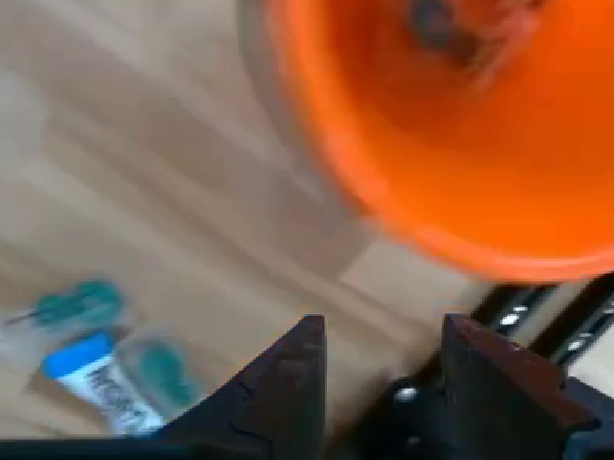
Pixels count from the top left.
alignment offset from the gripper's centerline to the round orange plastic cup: 67 mm right, 17 mm up.
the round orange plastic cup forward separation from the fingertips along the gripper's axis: 95 mm.
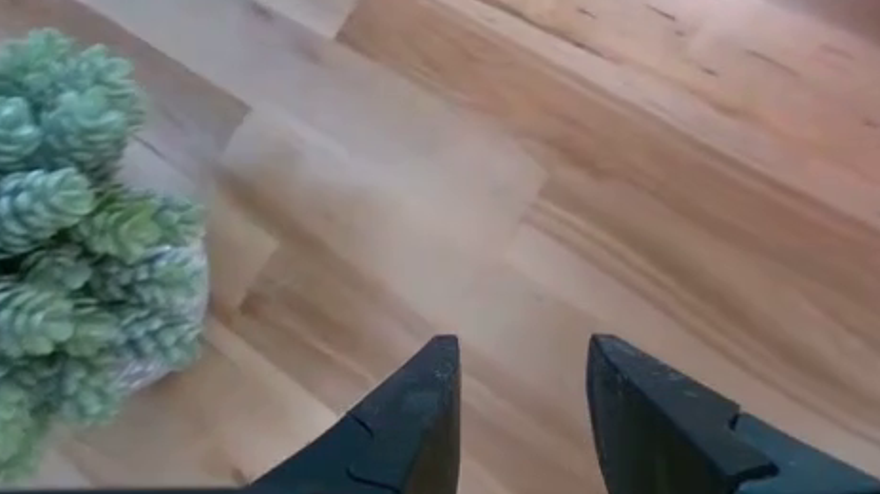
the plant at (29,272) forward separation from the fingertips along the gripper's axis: 66 mm.
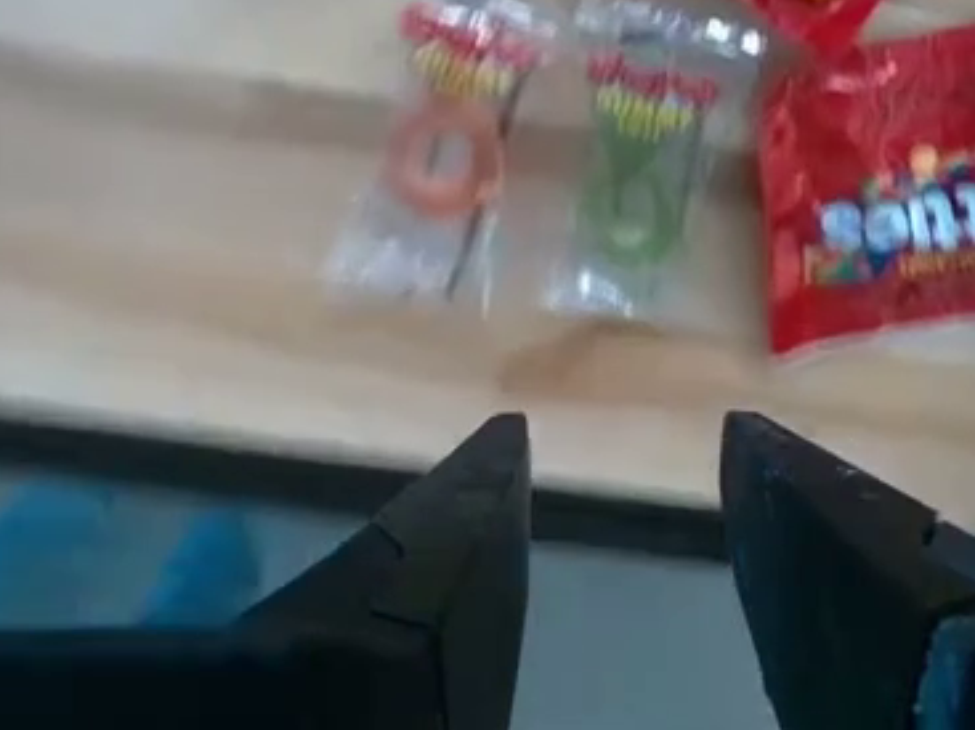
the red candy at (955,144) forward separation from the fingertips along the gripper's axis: 85 mm.
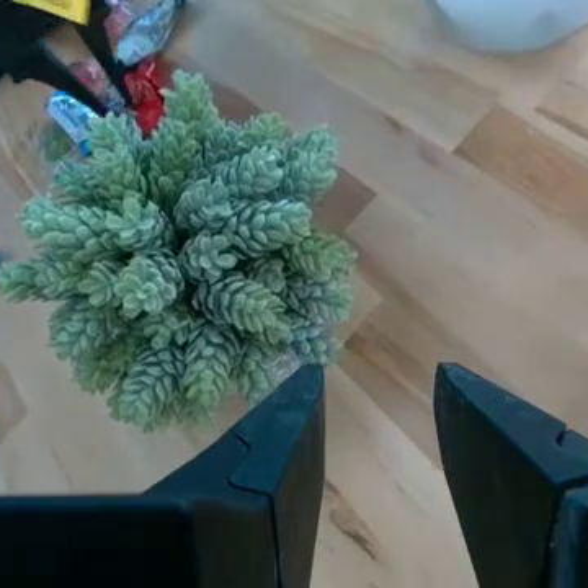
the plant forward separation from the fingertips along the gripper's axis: 93 mm.
